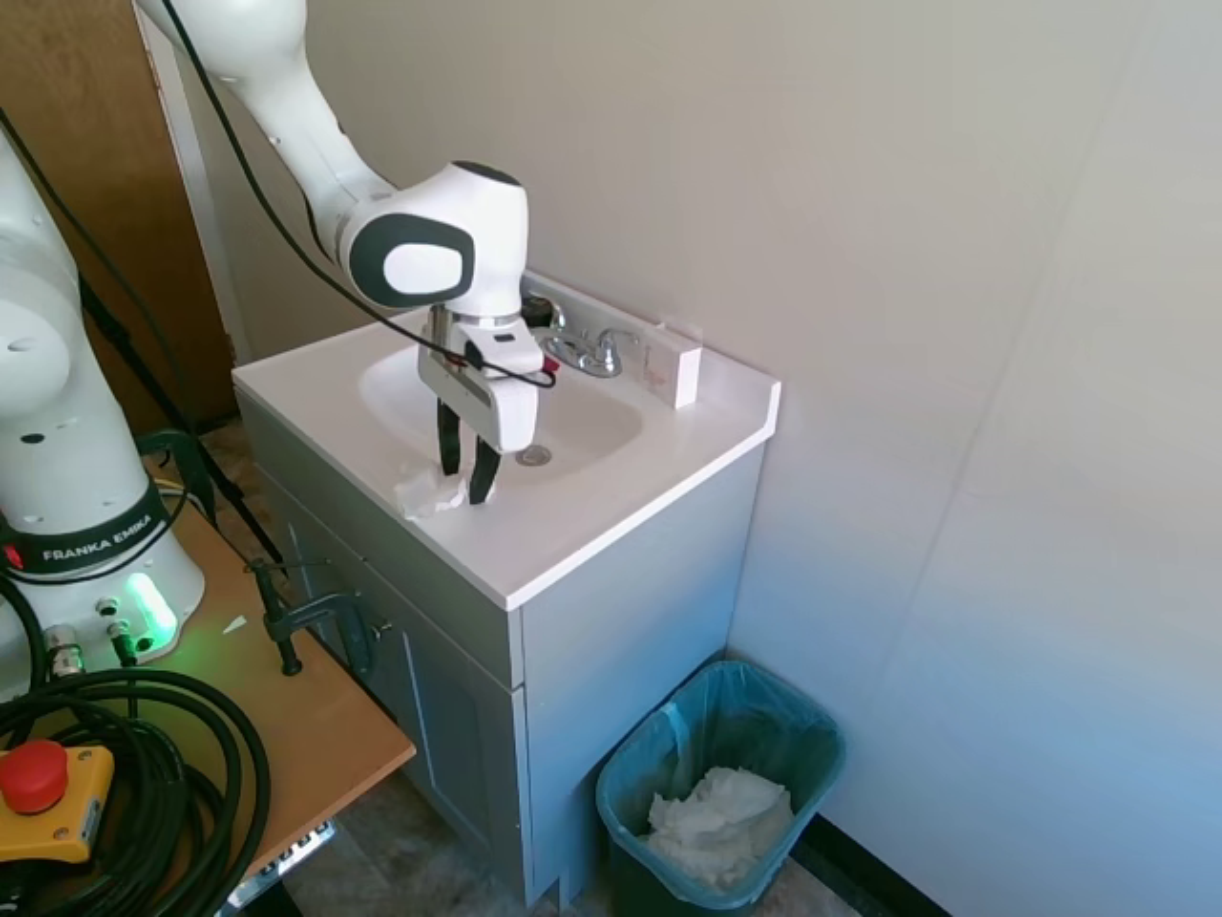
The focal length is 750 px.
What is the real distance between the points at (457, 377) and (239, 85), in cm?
31.7
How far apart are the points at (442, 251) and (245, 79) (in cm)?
19.0
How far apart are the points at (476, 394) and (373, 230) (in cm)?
19.3
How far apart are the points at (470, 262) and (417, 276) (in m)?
0.051
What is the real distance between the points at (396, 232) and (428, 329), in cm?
19.7
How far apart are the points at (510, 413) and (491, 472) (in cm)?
11.0
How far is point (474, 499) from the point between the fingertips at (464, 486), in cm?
4.4
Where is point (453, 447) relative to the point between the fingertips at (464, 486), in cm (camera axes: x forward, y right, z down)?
0.9, -1.5, -4.4
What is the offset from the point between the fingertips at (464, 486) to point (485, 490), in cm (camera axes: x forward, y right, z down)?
-3.6, 3.0, 0.3
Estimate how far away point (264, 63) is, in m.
0.556
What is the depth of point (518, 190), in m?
0.694
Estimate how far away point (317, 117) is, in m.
0.666
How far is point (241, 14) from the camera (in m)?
0.508
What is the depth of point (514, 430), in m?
0.740
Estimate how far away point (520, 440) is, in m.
0.749
